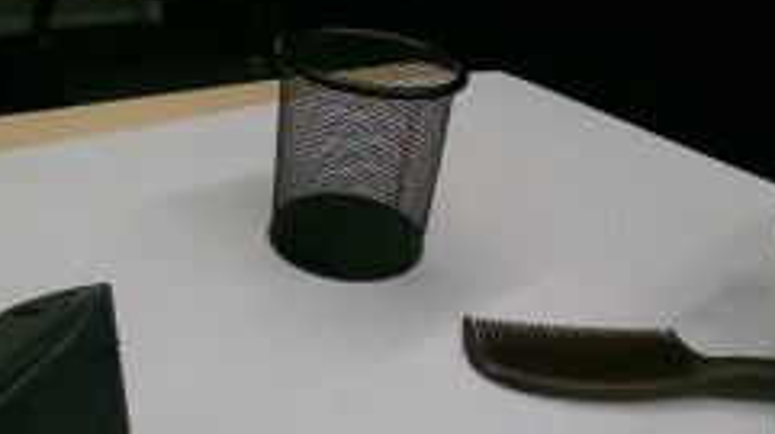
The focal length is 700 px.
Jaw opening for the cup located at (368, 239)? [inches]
About 3.0 in
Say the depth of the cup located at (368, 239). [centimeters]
About 33.8 cm
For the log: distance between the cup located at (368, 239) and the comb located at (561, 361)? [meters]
About 0.108 m
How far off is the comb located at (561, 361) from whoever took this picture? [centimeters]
About 31.5 cm
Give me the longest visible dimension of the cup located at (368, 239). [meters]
About 0.128 m
